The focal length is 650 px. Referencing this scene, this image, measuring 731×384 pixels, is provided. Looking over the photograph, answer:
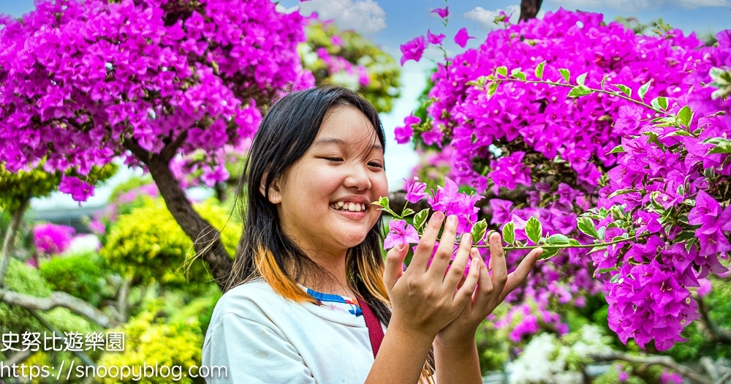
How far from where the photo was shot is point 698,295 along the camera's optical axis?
391 cm

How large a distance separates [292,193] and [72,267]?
4.29 m

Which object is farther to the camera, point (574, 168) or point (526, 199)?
point (526, 199)

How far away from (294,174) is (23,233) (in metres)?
5.15

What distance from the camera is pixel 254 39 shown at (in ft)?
8.24

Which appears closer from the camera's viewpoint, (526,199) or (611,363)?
(526,199)

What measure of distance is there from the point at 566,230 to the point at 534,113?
39 cm

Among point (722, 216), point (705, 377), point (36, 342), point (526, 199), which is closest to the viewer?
point (722, 216)

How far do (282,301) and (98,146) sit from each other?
4.61ft

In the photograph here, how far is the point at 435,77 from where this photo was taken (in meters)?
2.37

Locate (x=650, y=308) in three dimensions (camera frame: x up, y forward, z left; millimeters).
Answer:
(-223, 1236, -547)

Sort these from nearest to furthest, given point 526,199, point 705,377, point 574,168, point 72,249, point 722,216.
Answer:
1. point 722,216
2. point 574,168
3. point 526,199
4. point 705,377
5. point 72,249

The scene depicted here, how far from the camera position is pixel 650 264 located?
1.19m

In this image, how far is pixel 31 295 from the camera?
14.6 feet

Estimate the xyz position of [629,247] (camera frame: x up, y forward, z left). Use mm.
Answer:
(-111, 1284, -526)

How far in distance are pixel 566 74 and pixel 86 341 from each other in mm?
3238

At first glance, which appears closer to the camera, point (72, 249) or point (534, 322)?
point (534, 322)

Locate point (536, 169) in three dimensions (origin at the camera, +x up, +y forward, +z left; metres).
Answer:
(0.07, 2.02, -0.53)

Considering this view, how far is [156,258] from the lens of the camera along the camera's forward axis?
4.12 metres

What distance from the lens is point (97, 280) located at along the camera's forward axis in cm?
530

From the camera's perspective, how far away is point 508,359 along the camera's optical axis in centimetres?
536

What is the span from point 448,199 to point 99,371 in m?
2.75

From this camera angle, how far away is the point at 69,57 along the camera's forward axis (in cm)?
219
